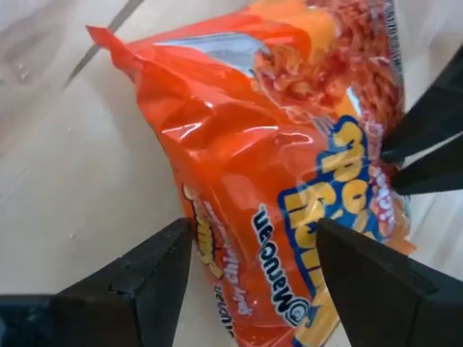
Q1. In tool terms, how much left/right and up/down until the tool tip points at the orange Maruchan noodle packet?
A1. Roughly 0.3 centimeters to the right and 4.9 centimeters up.

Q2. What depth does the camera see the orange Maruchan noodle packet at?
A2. It's about 9.7 centimeters away.

